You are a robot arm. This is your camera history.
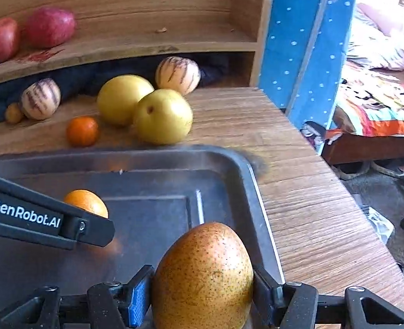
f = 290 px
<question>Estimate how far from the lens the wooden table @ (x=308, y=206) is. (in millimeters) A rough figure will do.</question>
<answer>~231 millimetres</answer>
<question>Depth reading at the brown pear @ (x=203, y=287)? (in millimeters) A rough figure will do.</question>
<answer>~106 millimetres</answer>
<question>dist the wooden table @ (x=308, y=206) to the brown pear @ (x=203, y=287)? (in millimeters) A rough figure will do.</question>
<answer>~153 millimetres</answer>
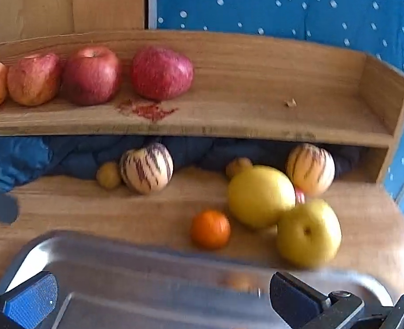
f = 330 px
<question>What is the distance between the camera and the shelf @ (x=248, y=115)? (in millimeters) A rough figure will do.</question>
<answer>~345 millimetres</answer>
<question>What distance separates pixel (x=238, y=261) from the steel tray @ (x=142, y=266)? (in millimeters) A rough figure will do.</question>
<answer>~75 millimetres</answer>
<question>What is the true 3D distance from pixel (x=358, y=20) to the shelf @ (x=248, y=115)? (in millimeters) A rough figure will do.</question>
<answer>~217 millimetres</answer>
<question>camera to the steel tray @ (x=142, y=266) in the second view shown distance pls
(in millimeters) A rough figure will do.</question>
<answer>~245 millimetres</answer>
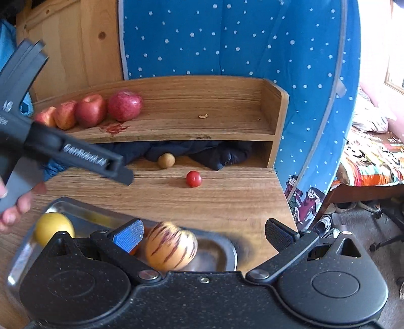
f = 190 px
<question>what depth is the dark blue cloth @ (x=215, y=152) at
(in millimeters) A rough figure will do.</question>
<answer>~322 millimetres</answer>
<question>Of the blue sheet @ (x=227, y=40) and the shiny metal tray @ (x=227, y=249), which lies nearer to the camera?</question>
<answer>the shiny metal tray</answer>
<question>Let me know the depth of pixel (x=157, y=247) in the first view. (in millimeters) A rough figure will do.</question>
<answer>~193 millimetres</answer>
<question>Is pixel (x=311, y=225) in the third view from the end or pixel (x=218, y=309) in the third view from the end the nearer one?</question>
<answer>pixel (x=218, y=309) in the third view from the end</answer>
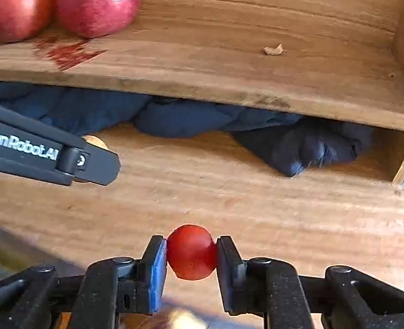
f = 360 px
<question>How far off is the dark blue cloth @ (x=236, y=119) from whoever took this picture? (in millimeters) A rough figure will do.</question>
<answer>~287 millimetres</answer>
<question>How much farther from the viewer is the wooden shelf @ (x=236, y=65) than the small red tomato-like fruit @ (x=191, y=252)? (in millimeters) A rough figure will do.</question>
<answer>~132 millimetres</answer>
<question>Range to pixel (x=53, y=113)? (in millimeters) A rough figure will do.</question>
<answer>~293 millimetres</answer>
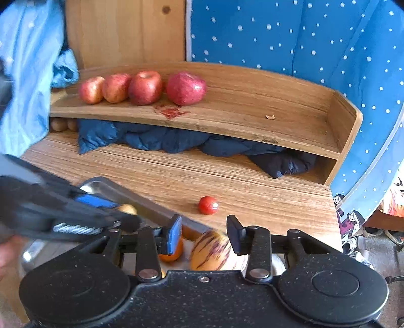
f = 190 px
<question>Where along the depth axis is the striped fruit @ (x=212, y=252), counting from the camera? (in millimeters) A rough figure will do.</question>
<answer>~150 millimetres</answer>
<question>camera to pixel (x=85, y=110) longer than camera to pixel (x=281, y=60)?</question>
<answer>yes</answer>
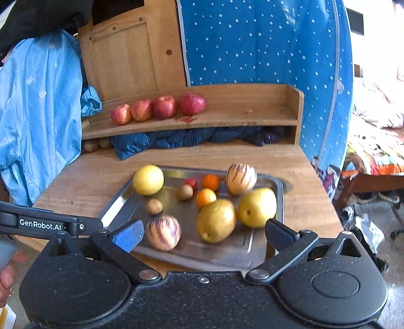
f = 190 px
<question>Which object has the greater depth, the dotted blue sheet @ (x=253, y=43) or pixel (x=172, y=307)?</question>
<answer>the dotted blue sheet @ (x=253, y=43)</answer>
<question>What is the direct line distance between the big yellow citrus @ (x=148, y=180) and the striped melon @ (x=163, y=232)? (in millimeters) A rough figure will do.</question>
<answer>~129 millimetres</answer>
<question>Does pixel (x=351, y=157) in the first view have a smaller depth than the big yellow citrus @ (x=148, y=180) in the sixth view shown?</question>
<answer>no</answer>
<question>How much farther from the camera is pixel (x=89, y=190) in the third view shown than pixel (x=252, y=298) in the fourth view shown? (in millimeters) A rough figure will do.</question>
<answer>185 millimetres</answer>
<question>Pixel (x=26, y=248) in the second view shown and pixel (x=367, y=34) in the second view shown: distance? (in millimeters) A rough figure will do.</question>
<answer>~467 millimetres</answer>
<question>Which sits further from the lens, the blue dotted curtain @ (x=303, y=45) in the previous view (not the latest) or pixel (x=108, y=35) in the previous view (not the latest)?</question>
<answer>pixel (x=108, y=35) in the previous view (not the latest)</answer>
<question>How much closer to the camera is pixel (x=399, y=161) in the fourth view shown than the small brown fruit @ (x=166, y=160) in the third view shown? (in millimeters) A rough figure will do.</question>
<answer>52 millimetres</answer>
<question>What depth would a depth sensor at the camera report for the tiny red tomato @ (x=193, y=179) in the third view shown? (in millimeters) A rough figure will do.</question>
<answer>~289 millimetres</answer>
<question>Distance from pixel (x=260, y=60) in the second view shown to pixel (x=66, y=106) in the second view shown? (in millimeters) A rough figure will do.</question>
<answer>~236 millimetres</answer>
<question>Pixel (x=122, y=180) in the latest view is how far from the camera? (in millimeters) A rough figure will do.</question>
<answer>~403 millimetres</answer>
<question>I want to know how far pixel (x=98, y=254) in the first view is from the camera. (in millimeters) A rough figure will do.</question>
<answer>~185 millimetres</answer>
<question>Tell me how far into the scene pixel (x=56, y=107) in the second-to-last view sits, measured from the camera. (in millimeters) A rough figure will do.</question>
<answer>~357 millimetres</answer>
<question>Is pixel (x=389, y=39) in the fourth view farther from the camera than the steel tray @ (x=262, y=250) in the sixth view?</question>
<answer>yes</answer>
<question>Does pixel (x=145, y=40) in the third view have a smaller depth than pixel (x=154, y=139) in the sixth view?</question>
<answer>yes</answer>
